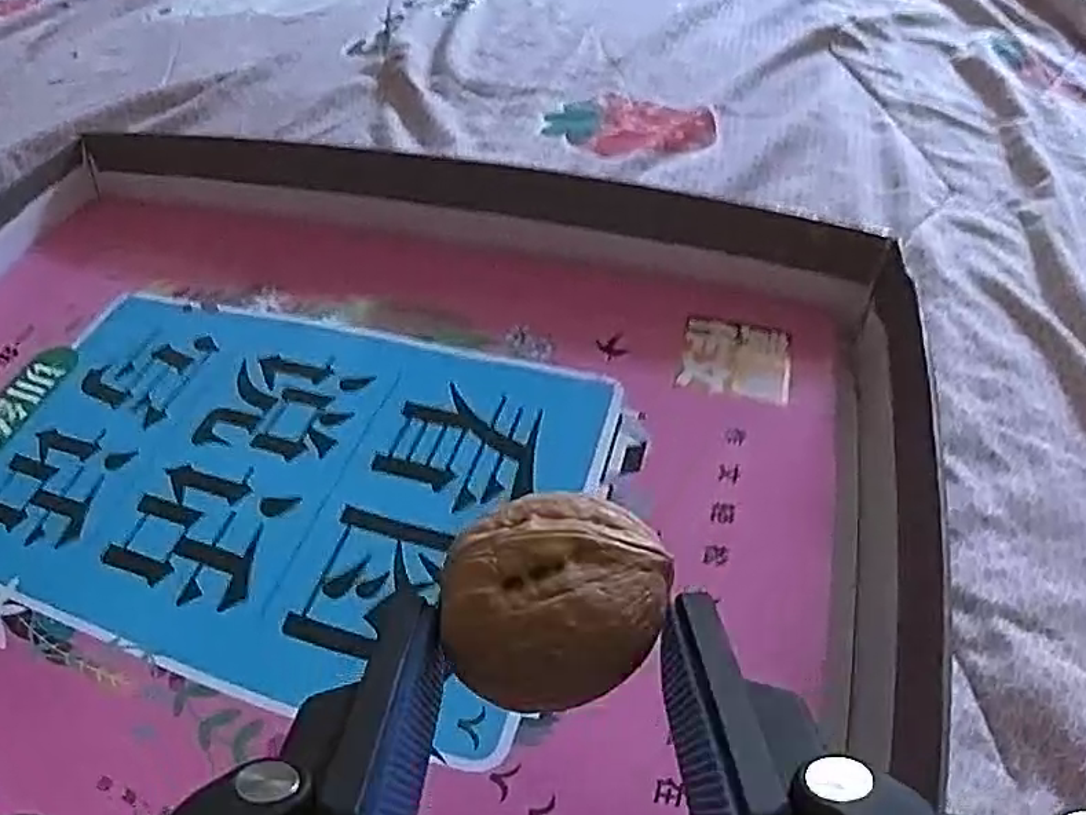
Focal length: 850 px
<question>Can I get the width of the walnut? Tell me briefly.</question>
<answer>About 3.1cm, judging by the image.</answer>
